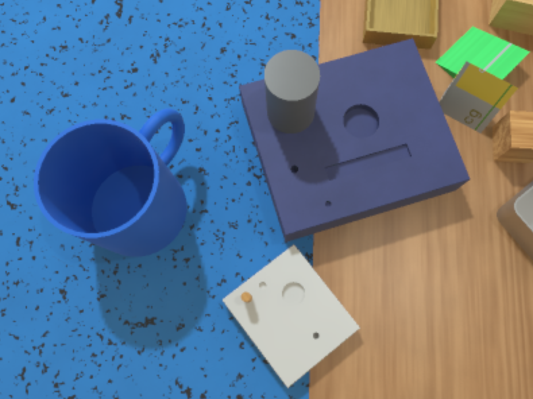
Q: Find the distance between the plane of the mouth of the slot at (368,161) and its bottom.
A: 0.3 centimeters.
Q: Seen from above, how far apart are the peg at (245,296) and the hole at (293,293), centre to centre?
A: 3.7 centimeters.
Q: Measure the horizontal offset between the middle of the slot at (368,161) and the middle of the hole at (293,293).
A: 12.3 centimeters.
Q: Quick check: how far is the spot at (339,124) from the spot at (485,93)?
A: 12.8 centimeters.
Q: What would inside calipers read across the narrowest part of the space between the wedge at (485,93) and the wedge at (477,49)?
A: 0.9 centimeters.
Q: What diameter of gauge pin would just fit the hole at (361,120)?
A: 3.1 centimeters.
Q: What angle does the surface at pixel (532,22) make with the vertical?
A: 0 deg.
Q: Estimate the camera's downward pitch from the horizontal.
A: 75 deg.
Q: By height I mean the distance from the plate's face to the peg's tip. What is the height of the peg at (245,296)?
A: 2.0 centimeters.
